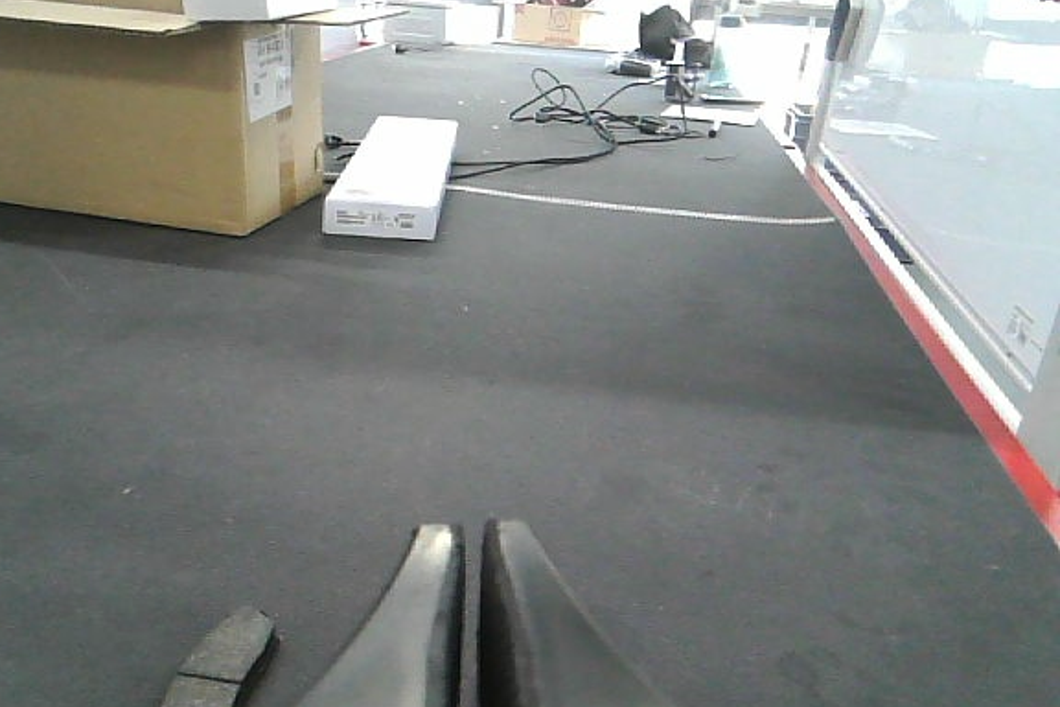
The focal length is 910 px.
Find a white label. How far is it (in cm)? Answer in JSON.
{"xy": [269, 52], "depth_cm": 107.7}
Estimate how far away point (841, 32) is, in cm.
161.8
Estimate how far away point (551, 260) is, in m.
1.093
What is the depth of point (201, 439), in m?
0.664
